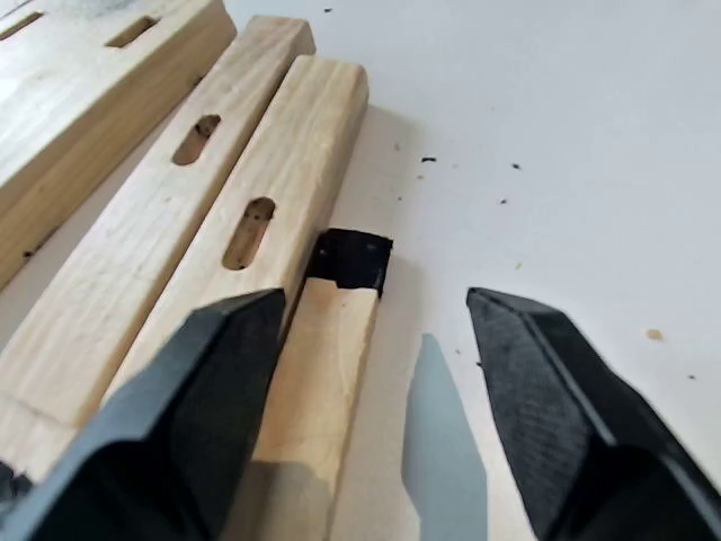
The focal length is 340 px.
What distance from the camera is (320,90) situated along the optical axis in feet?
0.50

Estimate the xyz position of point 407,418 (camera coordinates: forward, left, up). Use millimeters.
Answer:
(105, -13, -40)

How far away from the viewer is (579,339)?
2.54 inches

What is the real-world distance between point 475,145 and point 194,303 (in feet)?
0.46

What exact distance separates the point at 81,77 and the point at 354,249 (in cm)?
15.8

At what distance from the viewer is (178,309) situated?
0.10 meters

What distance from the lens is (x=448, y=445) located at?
10.0 cm

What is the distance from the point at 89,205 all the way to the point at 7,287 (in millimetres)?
46

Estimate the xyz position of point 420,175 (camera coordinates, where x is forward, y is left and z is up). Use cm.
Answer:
(15.4, -2.5, 5.0)

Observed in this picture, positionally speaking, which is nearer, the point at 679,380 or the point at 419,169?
the point at 679,380

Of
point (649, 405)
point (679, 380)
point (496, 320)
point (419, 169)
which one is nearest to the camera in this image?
point (649, 405)

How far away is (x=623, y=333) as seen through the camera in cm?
11.4

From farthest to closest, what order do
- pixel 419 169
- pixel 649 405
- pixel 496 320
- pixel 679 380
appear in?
pixel 419 169
pixel 679 380
pixel 496 320
pixel 649 405

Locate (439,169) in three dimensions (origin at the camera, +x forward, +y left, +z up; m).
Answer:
(0.155, -0.034, 0.053)

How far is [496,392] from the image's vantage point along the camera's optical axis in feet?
0.28

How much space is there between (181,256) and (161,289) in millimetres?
13

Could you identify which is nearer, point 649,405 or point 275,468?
point 649,405

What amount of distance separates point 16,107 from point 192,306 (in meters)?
0.14

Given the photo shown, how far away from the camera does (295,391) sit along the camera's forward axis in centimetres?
9.9

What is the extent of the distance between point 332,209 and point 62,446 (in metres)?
0.11

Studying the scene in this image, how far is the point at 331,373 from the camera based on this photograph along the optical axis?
0.10 m

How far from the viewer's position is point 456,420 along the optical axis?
103 millimetres
